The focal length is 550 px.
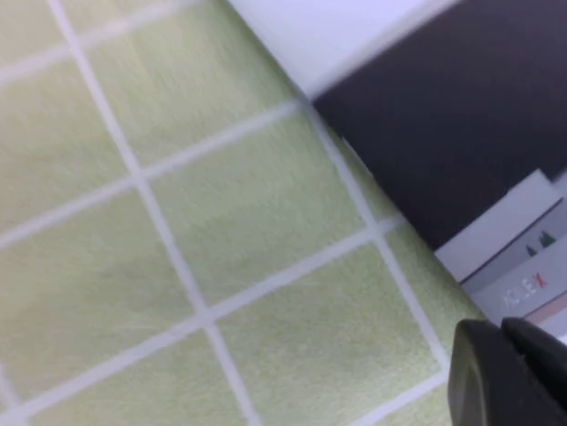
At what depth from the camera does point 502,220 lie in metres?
0.165

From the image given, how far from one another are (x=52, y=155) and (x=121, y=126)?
0.070 ft

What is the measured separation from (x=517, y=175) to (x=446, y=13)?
5.6 centimetres

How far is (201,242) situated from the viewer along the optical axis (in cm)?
15.8

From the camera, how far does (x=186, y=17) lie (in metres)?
0.171

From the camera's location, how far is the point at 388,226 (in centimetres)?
16.2

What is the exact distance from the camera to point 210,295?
0.510 feet

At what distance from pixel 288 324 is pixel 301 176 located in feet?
0.141

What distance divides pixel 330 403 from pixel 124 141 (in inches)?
3.76

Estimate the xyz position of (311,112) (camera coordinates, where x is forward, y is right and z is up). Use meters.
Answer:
(0.167, 0.009, 0.030)

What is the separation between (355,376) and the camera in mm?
153

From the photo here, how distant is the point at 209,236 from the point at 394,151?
0.061 meters

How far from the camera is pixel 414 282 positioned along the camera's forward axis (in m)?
0.159

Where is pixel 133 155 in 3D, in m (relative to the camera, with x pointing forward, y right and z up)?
(0.162, -0.044, 0.017)

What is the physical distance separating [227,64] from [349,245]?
66mm

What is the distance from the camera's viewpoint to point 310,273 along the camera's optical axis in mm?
158

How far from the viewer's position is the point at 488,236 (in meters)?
0.164

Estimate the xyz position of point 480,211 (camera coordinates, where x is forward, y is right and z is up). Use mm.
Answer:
(165, 59, 0)
